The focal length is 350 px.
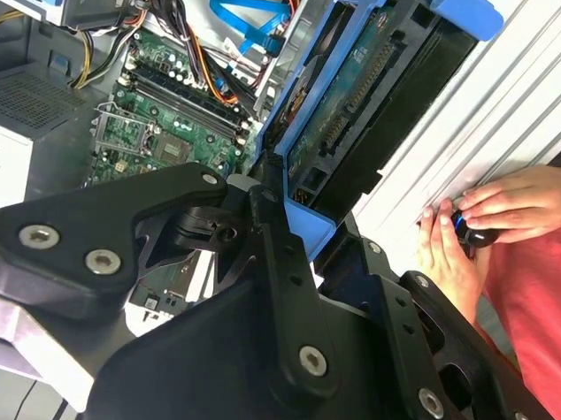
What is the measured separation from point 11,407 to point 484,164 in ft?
5.305

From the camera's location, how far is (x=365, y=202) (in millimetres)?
511

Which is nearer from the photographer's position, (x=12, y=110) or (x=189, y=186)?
(x=189, y=186)

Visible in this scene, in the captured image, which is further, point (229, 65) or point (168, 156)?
point (168, 156)

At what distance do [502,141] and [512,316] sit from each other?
358 mm

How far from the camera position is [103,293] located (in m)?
0.063

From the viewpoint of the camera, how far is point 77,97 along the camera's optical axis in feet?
1.289

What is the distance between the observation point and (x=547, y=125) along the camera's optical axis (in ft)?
1.447

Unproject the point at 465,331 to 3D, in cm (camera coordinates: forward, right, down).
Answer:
(10.3, 5.5, 3.6)

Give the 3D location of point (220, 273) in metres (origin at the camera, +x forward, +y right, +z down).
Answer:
(0.119, -0.020, 0.021)

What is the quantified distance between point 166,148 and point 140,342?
0.424m

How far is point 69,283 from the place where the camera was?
61 millimetres

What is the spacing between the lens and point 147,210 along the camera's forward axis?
0.283ft

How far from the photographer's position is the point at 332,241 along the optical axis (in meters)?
0.137

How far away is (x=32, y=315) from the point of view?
0.064 metres

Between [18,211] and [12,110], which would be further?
[12,110]

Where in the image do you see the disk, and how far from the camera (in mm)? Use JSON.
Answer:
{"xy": [352, 111], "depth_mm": 110}

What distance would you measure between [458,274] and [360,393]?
0.494m
